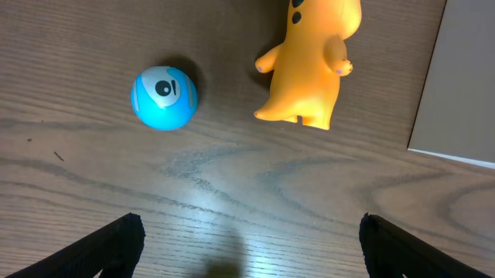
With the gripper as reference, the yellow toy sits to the right.
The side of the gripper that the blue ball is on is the left.
